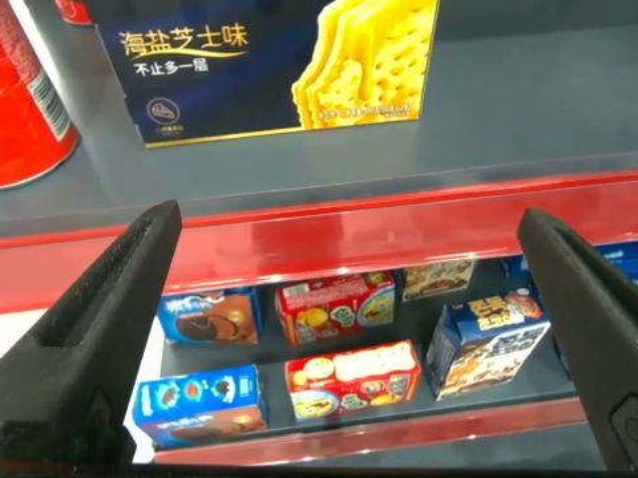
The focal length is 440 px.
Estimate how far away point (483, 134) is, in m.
0.234
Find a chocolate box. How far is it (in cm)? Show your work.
Pixel: (348, 380)
Edges: (289, 391), (419, 368)
Apparent size = sqrt((419 - 289)^2 + (391 - 368)^2) = 132 px
Real size ≈ 14.1 cm
Distance from the camera = focal length * real size / apparent size = 440 * 14.1 / 132 = 47.0 cm
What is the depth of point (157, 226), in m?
0.108
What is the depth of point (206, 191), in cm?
21.0
